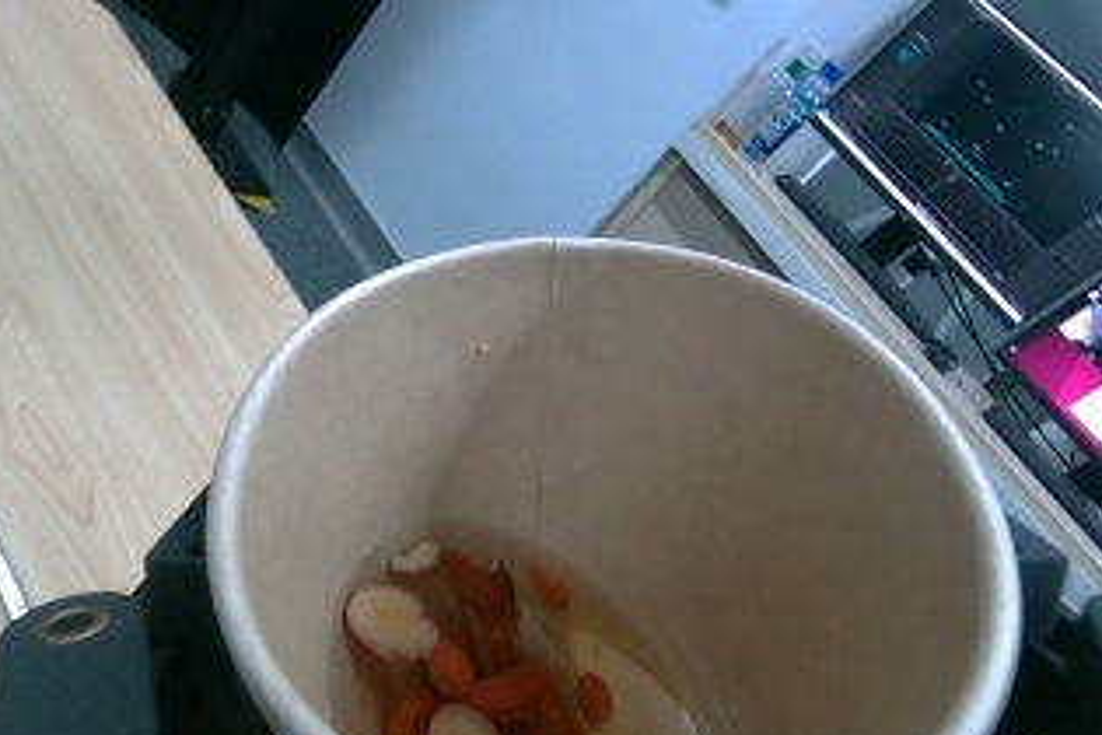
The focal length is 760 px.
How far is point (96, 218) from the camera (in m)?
0.416
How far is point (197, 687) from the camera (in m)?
0.074
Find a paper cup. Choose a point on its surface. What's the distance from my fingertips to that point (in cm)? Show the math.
Where the fingertips would meet: at (562, 464), depth ≈ 11.2 cm
Paper cup: at (620, 526), depth ≈ 12.6 cm
Ahead = object depth − fingertip depth = 12.6 − 11.2 = 1.4 cm
Right of the fingertips ≈ 1.1 cm
Down from the fingertips ≈ 1.1 cm
Straight-line distance = √(ahead² + right² + down²) = √(1.4² + 1.1² + 1.1²) = 2.1 cm
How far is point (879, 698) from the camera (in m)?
0.077
